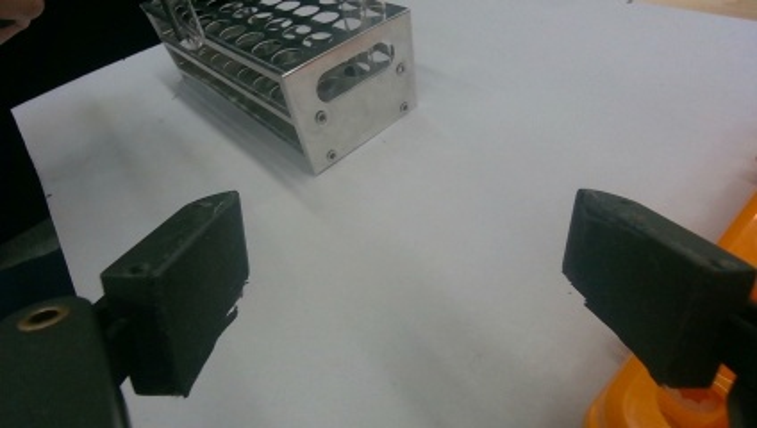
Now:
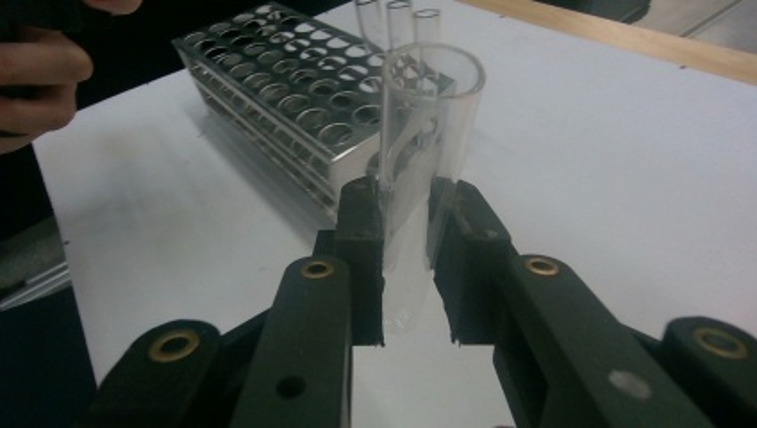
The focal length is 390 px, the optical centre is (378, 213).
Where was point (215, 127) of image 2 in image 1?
[188, 89]
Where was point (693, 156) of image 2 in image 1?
[633, 73]
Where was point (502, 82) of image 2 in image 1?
[460, 29]
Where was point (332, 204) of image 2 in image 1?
[291, 130]
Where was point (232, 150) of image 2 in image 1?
[205, 106]
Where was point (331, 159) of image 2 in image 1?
[281, 75]
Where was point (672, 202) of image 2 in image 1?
[611, 112]
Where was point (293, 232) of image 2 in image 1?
[260, 166]
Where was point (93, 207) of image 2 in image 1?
[73, 164]
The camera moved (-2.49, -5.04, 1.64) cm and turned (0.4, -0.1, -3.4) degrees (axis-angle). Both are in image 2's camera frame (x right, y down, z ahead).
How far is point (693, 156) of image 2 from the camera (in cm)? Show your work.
Same point in image 1: (633, 73)
Lens distortion: small
Without the rotation = (633, 73) rotated by (-0.4, 0.1, 3.4) degrees = (641, 91)
Shift in y = 91 - 156 = -65 px
Pixels from centre = 91 - 213 = -122 px
Depth = (focal length * move down - pixels from centre * move ahead) / shift = (390 * (-5.04) - (-122) * 1.64) / (-65) = (-1965.6 - (-200.08)) / (-65) = -1765.52 / (-65) = 27.2 cm
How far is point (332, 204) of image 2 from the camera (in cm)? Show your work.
Same point in image 1: (291, 130)
Lens distortion: small
Without the rotation = (291, 130) rotated by (-0.4, 0.1, 3.4) degrees = (297, 128)
Shift in y = 128 - 204 = -76 px
Pixels from centre = 128 - 213 = -85 px
Depth = (focal length * move down - pixels from centre * move ahead) / shift = (390 * (-5.04) - (-85) * 1.64) / (-76) = (-1965.6 - (-139.4)) / (-76) = -1826.2 / (-76) = 24.0 cm
